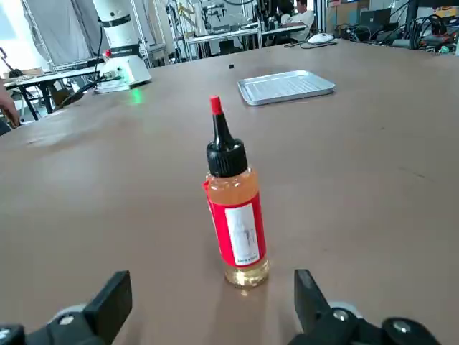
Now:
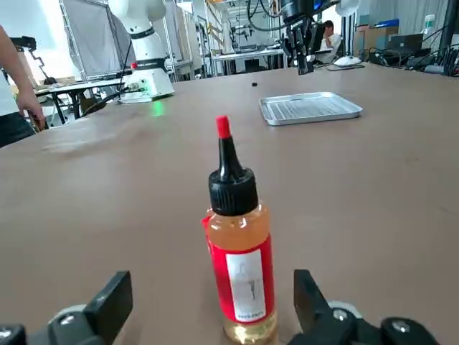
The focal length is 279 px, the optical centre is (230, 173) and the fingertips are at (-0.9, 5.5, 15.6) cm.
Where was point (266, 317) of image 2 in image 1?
[260, 260]
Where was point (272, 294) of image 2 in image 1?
[263, 241]
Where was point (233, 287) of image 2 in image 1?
[232, 237]
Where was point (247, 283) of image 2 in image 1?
[243, 232]
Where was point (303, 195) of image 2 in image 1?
[284, 165]
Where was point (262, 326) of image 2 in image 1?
[257, 270]
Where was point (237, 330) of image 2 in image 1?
[236, 275]
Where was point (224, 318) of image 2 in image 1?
[225, 265]
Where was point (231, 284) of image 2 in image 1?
[230, 234]
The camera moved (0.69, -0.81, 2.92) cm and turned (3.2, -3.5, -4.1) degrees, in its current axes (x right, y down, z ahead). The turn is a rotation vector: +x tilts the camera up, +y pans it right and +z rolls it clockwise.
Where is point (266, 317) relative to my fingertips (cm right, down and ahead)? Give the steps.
In image 1: (260, 260)
Lens distortion: small
Corrected for the turn = (260, 260) rotated by (-3.2, 3.5, 4.1) degrees = (271, 281)
Disparity in y = 281 - 317 = -36 px
Pixels from centre = 281 - 173 = 108 px
Depth = (focal length · move down - pixels from centre · move ahead) / disparity = (279 · (-0.81) - 108 · 2.92) / (-36) = (-225.99 - 315.36) / (-36) = -541.35 / (-36) = 15.0 cm
Right of the camera = (x - centre x) · depth / focal length = (266 - 230) · 15.0 / 279 = 1.9 cm
Down from the camera = (y - centre y) · depth / focal length = (317 - 173) · 15.0 / 279 = 7.7 cm
From the fingertips = (right, down, depth) - fingertips = (1.9, 7.7, 15.0) - (-0.9, 5.5, 15.6) = (2.8, 2.2, -0.6) cm
Between the fingers? no
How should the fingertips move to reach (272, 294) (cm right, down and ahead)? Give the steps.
In image 1: (263, 241)
Lens distortion: small
Corrected for the turn = (263, 241) rotated by (-3.2, 3.5, 4.1) degrees = (275, 261)
Disparity in y = 261 - 294 = -33 px
Pixels from centre = 261 - 173 = 88 px
Depth = (focal length · move down - pixels from centre · move ahead) / disparity = (279 · (-0.81) - 88 · 2.92) / (-33) = (-225.99 - 256.96) / (-33) = -482.95 / (-33) = 14.6 cm
Right of the camera = (x - centre x) · depth / focal length = (272 - 230) · 14.6 / 279 = 2.2 cm
Down from the camera = (y - centre y) · depth / focal length = (294 - 173) · 14.6 / 279 = 6.3 cm
From the fingertips = (right, down, depth) - fingertips = (2.2, 6.3, 14.6) - (-0.9, 5.5, 15.6) = (3.1, 0.8, -1.0) cm
Between the fingers? maybe
